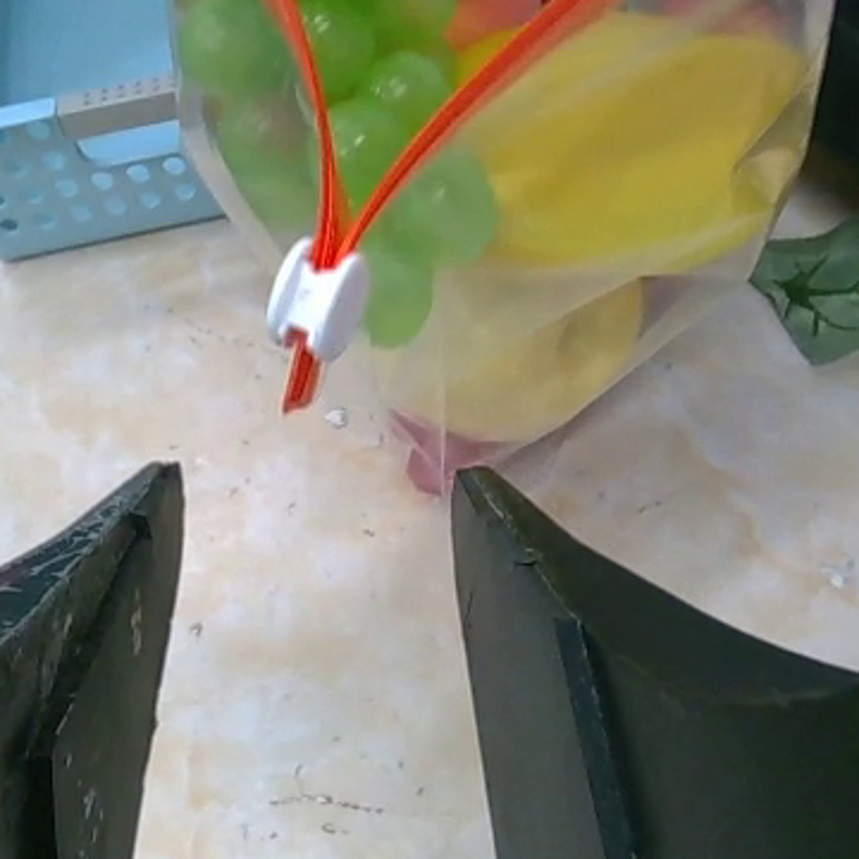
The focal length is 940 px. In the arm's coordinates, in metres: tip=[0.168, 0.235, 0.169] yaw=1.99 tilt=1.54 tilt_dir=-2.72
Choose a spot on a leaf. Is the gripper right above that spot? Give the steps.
Leaf: pixel (843, 285)
Where the gripper would land: (376, 762)
Gap right in the picture ≈ 0.180 m
Gap up in the picture ≈ 0.159 m
Picture right, in the arm's axes = (cos(yaw), sin(yaw)) = (cos(1.99), sin(1.99)) = (-0.407, 0.913)
Picture up, in the arm's axes = (-sin(yaw), cos(yaw)) = (-0.913, -0.407)
Move = gap right · picture right + gap up · picture up = 0.180 · (-0.407, 0.913) + 0.159 · (-0.913, -0.407) = (-0.218, 0.100) m
Target = tip + move = (0.168, 0.235) + (-0.218, 0.100) = (-0.050, 0.335) m
Length of the move = √((-0.218)² + 0.100²) = 0.240 m
Lined up (within 0.02 m)? 0.240 ≥ 0.02, so no
